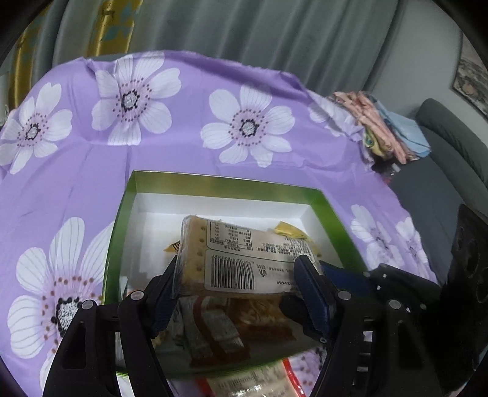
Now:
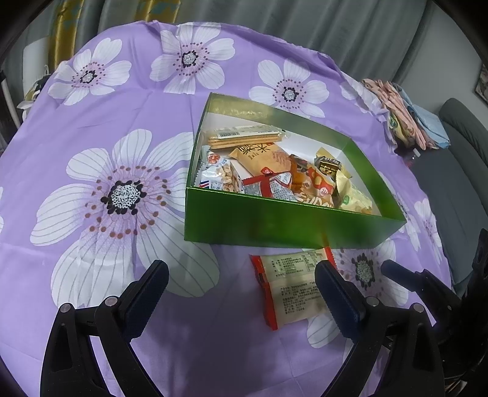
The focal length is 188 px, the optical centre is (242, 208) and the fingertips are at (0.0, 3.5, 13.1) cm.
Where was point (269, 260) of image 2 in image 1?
[215, 383]
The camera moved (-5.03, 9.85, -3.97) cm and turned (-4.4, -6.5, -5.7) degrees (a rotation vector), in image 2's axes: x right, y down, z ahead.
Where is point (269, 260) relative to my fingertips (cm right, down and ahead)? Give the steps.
Same point in image 1: (215, 383)
Lens distortion: too large to triangulate
Estimated depth ≈ 16.9 cm
Right of the camera = (x - centre x) * depth / focal length = (269 - 242) * 16.9 / 188 = 2.4 cm
Down from the camera = (y - centre y) * depth / focal length = (260 - 208) * 16.9 / 188 = 4.7 cm
From the fingertips = (right, down, depth) - fingertips = (2.4, 4.7, 16.9) - (0.0, 3.5, 13.1) = (2.4, 1.2, 3.8) cm
Is that point where the fingertips would close? no
